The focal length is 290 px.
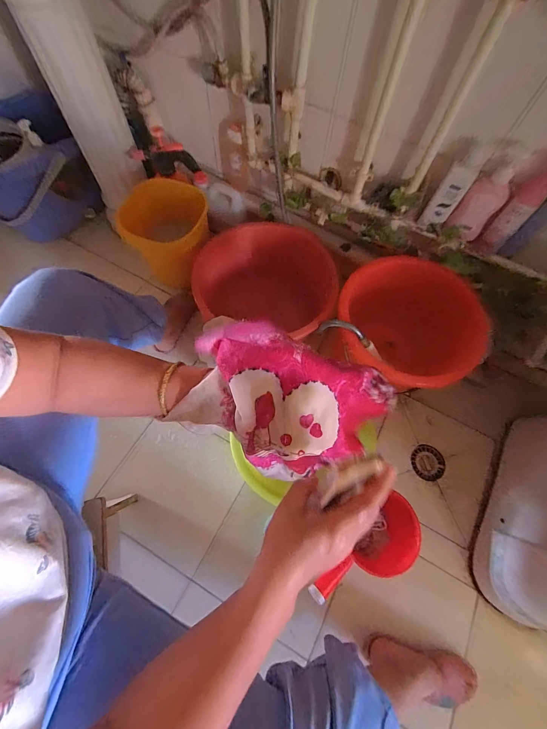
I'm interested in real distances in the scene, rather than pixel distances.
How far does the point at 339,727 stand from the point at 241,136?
111.0 cm

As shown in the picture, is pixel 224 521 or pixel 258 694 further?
pixel 224 521

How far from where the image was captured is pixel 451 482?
77.1cm

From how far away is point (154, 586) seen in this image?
0.634 m

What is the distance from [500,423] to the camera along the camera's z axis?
2.683 feet

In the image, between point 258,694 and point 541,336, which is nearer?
point 258,694

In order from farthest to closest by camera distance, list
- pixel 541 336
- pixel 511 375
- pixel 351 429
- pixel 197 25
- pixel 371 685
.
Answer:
pixel 511 375
pixel 541 336
pixel 197 25
pixel 371 685
pixel 351 429

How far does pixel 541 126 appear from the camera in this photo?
1.629 feet

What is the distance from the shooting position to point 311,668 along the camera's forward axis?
463 millimetres

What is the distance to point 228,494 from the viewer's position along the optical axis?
73.5 centimetres

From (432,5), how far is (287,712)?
3.183ft

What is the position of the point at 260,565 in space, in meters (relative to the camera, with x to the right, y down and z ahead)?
(-0.011, 0.178, 0.257)

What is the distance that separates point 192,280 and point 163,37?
531mm

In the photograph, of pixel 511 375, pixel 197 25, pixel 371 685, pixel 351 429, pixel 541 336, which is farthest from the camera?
pixel 511 375

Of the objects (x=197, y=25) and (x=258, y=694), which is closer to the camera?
(x=258, y=694)

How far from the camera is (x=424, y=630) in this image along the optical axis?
25.15 inches

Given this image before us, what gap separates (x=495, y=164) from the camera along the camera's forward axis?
0.538 meters

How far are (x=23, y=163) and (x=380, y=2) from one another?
960 millimetres

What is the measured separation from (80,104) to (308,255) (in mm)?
688

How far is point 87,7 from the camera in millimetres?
647

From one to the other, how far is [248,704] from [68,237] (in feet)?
4.147

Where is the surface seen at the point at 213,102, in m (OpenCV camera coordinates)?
(-0.145, -0.634, 0.703)

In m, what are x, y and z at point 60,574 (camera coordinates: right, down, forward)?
(-0.188, 0.185, 0.256)
